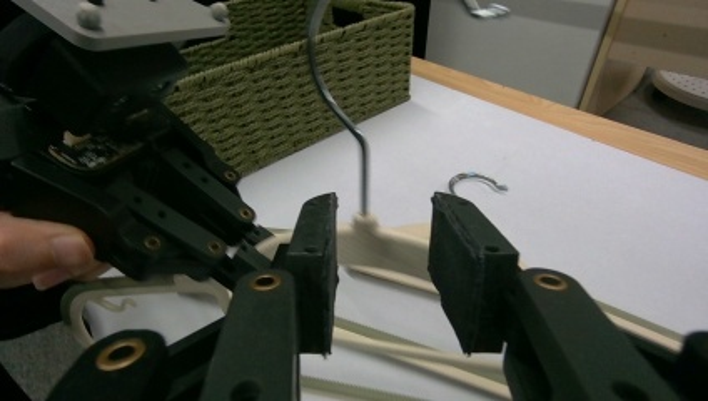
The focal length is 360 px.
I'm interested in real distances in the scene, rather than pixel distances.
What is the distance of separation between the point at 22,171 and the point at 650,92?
2205mm

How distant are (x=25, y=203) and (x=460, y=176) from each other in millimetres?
332

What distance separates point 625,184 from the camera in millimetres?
344

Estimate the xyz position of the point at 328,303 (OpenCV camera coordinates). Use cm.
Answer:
(-0.5, 2.2, 7.7)

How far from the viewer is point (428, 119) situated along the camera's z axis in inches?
18.39

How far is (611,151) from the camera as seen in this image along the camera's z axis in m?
0.38

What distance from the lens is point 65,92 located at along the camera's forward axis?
0.374 ft

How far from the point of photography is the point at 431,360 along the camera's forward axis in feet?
0.76

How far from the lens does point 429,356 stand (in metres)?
0.23

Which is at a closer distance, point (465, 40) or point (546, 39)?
point (546, 39)

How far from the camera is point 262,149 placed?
402mm

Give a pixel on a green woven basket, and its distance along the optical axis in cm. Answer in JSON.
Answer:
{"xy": [266, 99], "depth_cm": 37.6}

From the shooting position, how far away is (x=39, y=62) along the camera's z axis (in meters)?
0.11

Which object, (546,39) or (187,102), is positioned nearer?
(187,102)

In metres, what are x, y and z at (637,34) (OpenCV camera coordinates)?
(0.918, -0.536, 1.166)

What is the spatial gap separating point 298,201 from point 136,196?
22.6 cm

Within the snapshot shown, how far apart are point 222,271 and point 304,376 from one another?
4.65 inches

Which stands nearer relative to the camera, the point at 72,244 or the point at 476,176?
the point at 72,244

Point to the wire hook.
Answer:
[363,166]
